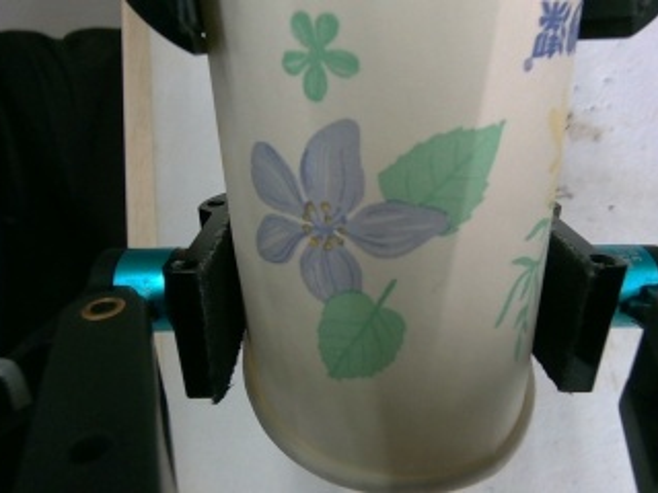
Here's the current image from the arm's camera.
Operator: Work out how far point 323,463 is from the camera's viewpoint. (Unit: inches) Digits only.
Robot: 3
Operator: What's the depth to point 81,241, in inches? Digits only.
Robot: 12
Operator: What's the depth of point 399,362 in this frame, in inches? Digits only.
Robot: 3
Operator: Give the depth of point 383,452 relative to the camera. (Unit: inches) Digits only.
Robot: 3
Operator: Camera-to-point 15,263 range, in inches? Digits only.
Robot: 10
